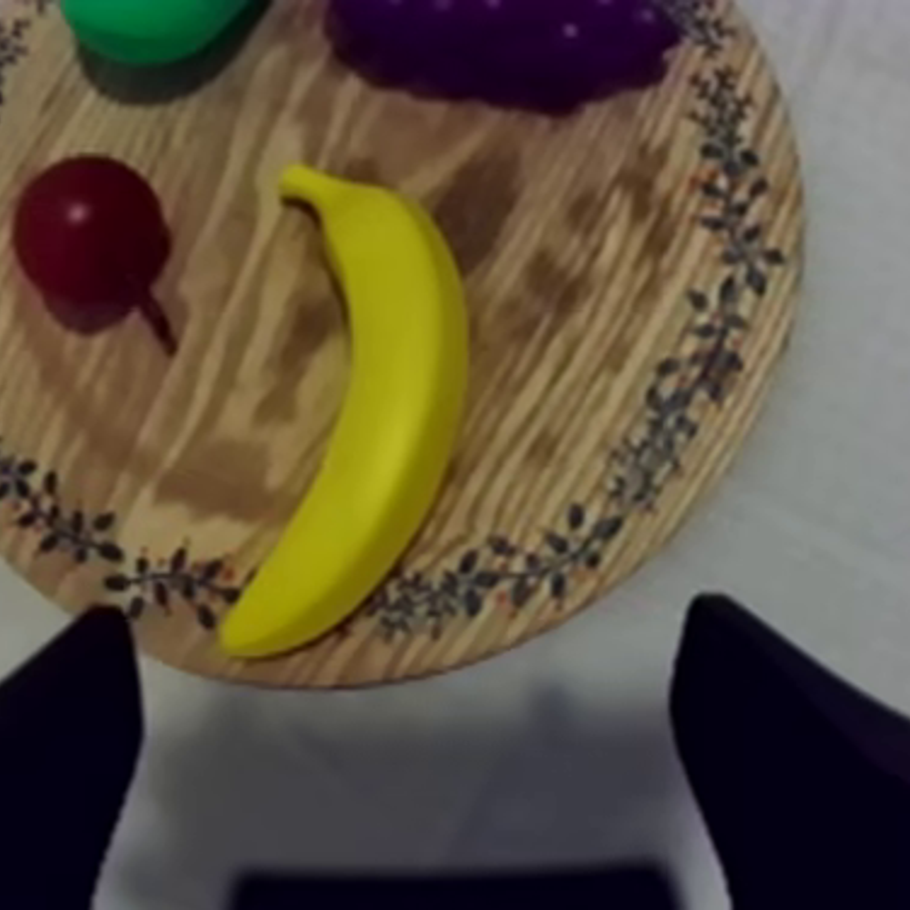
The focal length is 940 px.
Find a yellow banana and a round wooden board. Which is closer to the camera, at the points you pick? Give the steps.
Yellow banana: at (381, 412), depth ≈ 26.7 cm
Round wooden board: at (599, 318), depth ≈ 29.9 cm
Depths: 26.7 < 29.9
Answer: yellow banana
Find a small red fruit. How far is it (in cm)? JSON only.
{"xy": [88, 231], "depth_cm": 28.5}
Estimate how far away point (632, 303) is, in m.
0.297
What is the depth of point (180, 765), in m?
0.301
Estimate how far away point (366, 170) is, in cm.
32.2
